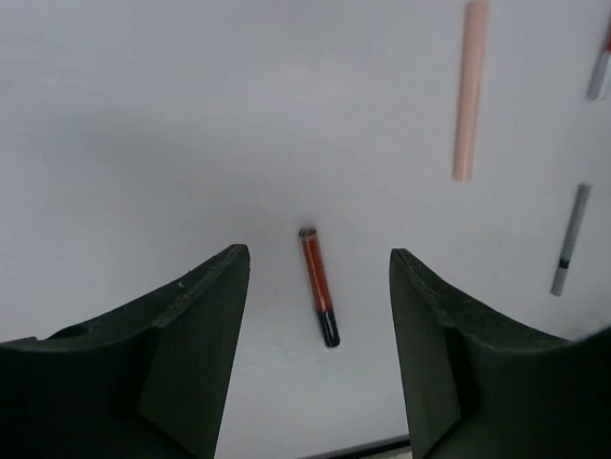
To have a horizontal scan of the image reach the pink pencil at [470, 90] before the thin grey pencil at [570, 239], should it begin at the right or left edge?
Left.

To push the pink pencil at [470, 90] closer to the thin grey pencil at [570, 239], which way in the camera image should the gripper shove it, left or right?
Right.

